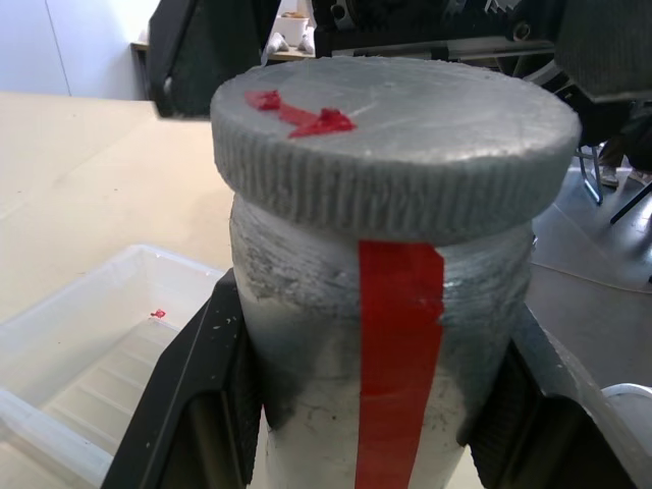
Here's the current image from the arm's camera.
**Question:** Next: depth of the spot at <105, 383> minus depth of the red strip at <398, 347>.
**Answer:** ~18.0 cm

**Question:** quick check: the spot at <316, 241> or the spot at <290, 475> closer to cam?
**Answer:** the spot at <316, 241>

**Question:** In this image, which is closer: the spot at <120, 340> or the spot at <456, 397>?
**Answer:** the spot at <456, 397>

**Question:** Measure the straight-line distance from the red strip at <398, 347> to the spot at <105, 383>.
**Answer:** ~23.8 cm

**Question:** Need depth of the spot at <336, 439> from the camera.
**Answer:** ~6.4 cm

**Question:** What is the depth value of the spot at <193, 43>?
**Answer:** ~6.9 cm

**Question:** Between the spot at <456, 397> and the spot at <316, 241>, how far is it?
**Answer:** ~3.3 cm

